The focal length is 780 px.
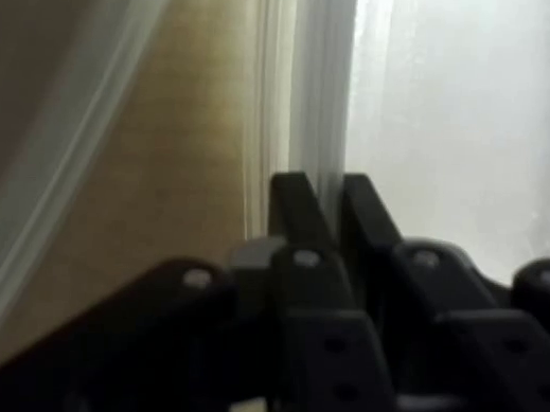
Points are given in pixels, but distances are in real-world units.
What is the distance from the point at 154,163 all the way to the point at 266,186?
4.0 centimetres

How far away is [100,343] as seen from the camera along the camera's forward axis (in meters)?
0.10

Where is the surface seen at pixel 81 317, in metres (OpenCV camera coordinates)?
(-0.028, 0.016, 0.110)

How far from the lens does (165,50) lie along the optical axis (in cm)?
26.5

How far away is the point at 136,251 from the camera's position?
0.28m

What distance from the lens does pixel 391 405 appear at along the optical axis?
9.2 cm

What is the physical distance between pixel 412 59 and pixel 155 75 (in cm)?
8.8

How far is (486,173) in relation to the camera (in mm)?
251

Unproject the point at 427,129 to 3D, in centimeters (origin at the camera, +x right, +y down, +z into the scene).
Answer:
(4.5, -2.3, 24.2)

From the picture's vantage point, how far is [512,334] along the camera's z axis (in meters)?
0.11

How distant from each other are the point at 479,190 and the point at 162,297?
0.524 ft

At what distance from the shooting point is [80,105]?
0.836 ft

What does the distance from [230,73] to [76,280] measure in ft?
0.30

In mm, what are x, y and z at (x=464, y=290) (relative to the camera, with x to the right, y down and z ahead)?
(28, 13, 124)

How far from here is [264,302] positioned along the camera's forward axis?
12.5 cm

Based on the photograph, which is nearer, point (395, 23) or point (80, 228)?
point (395, 23)

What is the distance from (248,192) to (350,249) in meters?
0.12

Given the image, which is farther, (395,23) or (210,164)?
(210,164)

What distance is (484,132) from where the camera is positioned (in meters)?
0.24

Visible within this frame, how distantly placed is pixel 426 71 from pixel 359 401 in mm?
161
